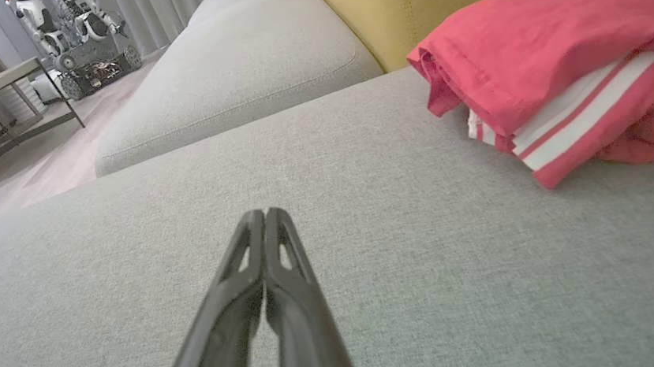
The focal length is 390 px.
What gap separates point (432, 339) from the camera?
0.189m

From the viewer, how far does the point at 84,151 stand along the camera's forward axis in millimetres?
1806

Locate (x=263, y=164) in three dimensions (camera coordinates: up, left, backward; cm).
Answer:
(1.7, 5.7, -34.6)

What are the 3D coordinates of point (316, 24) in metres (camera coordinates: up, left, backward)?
(0.334, 0.023, -0.824)

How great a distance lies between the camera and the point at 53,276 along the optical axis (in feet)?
0.990

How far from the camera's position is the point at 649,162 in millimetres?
237

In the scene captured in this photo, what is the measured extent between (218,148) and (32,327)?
0.796 ft

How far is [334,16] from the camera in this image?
35.60 inches

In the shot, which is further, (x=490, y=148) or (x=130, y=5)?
(x=130, y=5)

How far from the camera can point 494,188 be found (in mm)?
250

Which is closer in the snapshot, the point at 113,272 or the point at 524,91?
the point at 524,91

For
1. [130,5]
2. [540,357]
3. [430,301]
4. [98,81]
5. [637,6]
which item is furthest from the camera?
[130,5]

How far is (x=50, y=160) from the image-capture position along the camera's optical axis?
1.878 m

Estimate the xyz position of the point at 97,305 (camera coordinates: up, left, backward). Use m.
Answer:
(-0.089, 0.165, -0.257)

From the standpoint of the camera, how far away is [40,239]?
14.56 inches

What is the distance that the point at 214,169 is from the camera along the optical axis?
1.210ft

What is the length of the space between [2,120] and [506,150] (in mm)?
3401

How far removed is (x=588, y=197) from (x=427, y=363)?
12.7 cm

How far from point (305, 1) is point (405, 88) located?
0.766 m

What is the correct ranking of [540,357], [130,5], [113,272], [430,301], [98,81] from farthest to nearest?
1. [130,5]
2. [98,81]
3. [113,272]
4. [430,301]
5. [540,357]

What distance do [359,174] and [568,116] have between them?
0.126m

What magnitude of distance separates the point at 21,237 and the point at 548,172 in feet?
1.628

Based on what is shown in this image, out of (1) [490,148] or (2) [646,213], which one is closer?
(2) [646,213]
